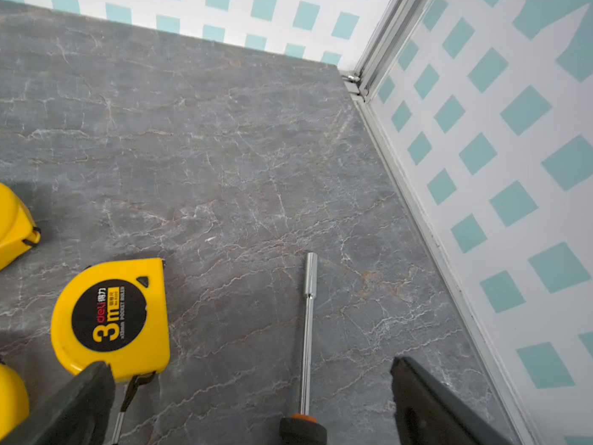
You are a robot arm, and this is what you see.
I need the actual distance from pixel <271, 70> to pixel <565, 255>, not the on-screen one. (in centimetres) 35.4 cm
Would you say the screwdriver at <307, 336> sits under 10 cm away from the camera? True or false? false
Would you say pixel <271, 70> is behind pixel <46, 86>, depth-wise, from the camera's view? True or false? true
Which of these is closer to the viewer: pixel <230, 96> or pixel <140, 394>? pixel <140, 394>
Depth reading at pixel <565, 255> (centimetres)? 28.0 cm
